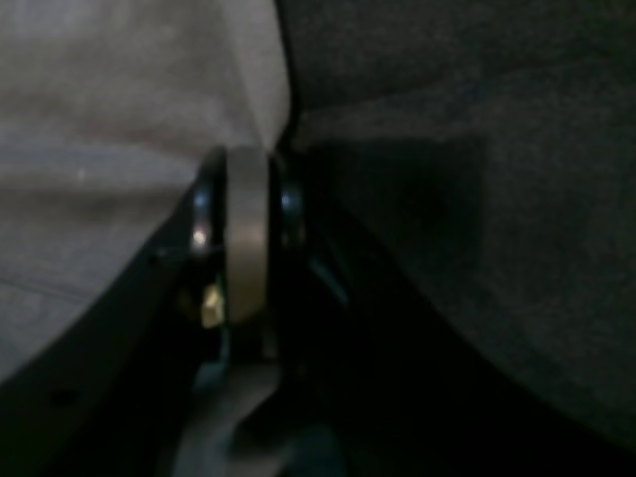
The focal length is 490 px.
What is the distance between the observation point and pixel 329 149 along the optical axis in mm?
117

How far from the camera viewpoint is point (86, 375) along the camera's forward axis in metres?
0.06

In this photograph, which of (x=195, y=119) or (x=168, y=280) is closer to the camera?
(x=168, y=280)

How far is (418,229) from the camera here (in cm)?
12.2

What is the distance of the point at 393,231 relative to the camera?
0.12 metres

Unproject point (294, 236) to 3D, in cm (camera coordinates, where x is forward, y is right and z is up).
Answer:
(9.2, -0.5, 0.0)

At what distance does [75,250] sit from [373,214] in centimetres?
7.8

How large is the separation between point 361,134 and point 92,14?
6.9 centimetres

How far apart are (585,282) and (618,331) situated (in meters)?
0.01

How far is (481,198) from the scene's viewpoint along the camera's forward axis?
4.74 inches

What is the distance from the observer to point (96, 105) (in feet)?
0.38

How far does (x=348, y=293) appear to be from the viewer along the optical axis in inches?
3.05

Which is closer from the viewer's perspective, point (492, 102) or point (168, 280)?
point (168, 280)

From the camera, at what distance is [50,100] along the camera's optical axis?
0.12 m

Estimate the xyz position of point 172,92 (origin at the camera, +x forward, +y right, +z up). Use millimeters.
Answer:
(113, -35, 35)

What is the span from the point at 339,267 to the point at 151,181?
0.06m

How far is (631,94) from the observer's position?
116 millimetres

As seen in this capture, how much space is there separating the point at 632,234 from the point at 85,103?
0.13 metres

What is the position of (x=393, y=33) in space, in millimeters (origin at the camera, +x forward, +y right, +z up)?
(112, 17, 46)

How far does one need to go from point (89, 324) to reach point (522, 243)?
0.323 feet
